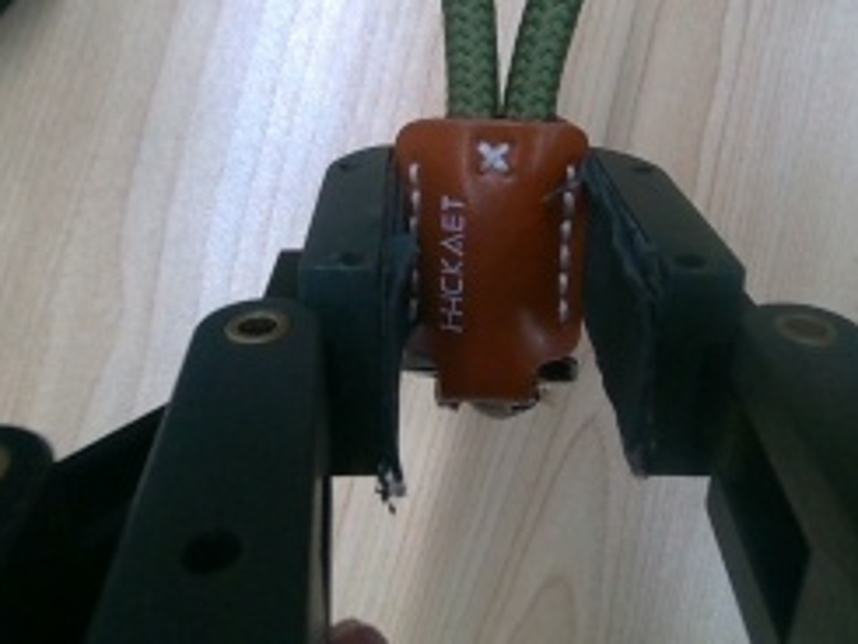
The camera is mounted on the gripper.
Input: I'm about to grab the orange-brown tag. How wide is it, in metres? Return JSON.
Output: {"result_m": 0.020}
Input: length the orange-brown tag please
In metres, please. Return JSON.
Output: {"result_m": 0.036}
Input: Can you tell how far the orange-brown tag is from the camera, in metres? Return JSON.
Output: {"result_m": 0.094}
